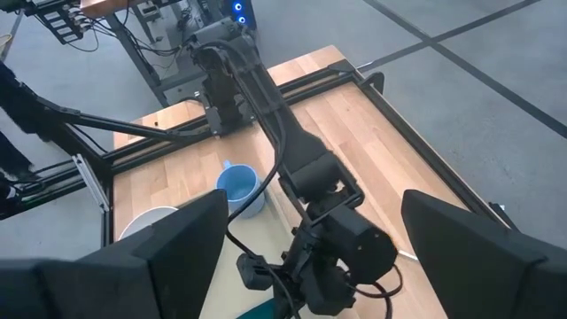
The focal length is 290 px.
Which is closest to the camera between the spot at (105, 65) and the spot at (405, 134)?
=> the spot at (405, 134)
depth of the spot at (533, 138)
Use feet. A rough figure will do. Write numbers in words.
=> five feet
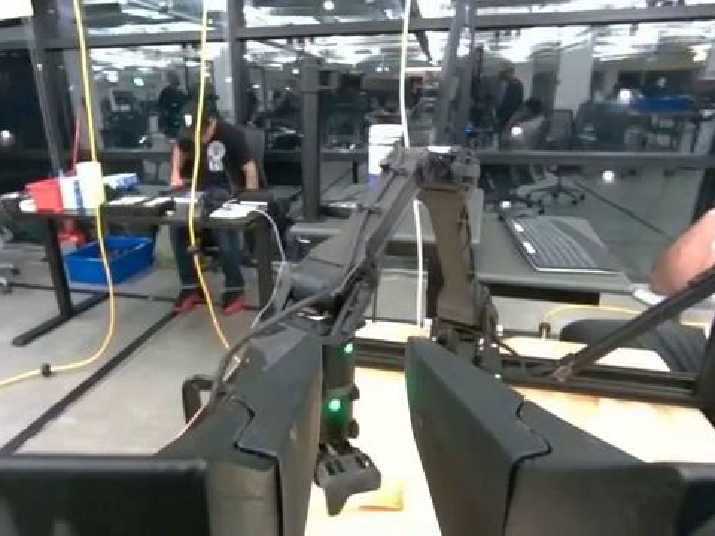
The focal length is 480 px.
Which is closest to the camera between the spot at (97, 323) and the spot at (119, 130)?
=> the spot at (97, 323)
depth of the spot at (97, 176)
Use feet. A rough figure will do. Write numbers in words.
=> eight feet
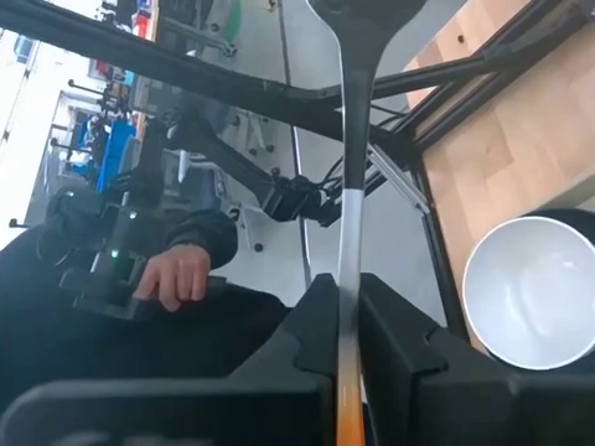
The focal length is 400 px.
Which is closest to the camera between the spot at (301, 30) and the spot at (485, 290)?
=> the spot at (485, 290)
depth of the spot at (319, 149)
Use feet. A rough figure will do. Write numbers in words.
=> nine feet
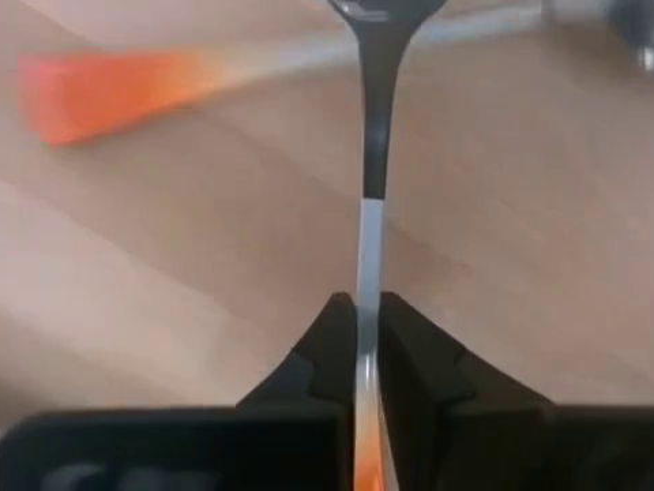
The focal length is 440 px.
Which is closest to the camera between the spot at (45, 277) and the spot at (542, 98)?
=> the spot at (542, 98)
